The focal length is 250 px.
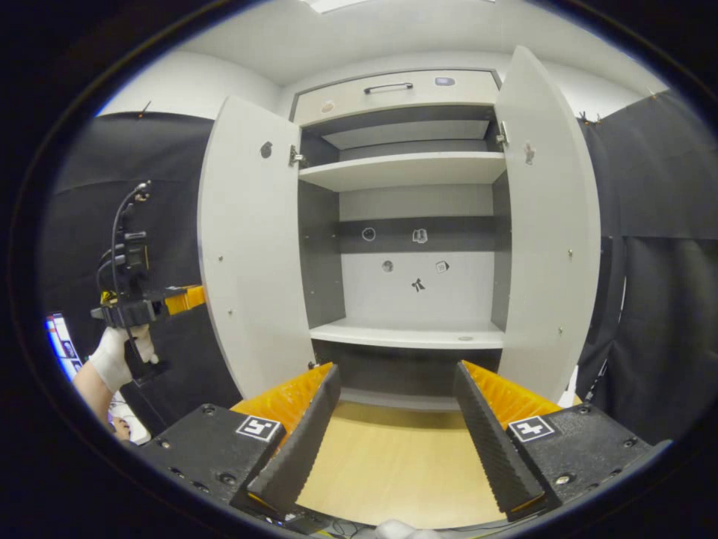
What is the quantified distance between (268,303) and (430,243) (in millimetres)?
510

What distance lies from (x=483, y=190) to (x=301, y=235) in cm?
54.9

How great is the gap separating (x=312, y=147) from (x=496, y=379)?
71.2cm

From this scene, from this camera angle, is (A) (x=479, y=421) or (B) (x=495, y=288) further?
(B) (x=495, y=288)

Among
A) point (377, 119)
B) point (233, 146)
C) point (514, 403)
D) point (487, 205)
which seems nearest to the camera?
point (514, 403)

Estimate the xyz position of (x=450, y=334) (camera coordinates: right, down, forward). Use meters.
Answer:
(0.230, 0.188, 0.560)

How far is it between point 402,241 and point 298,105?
573 millimetres

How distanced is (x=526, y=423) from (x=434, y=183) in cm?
68.9

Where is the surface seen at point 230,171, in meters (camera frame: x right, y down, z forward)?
(-0.261, -0.215, 0.389)

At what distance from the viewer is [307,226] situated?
657 millimetres

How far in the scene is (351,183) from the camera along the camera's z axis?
2.156 ft

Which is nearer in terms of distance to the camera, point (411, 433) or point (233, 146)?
point (233, 146)

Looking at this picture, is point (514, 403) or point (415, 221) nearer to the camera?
point (514, 403)

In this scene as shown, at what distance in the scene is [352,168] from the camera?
1.715ft

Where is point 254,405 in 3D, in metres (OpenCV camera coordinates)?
(-0.054, 0.073, 0.092)

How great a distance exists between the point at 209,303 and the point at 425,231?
629mm

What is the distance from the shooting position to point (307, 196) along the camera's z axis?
25.15 inches

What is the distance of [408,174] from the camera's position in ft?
1.817

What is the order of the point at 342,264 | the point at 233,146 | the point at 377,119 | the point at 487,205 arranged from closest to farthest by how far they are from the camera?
1. the point at 233,146
2. the point at 377,119
3. the point at 487,205
4. the point at 342,264

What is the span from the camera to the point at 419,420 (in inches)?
25.23

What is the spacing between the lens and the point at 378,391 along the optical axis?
694 millimetres

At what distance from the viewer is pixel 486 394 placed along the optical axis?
0.313 feet

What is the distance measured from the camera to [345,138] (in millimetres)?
627
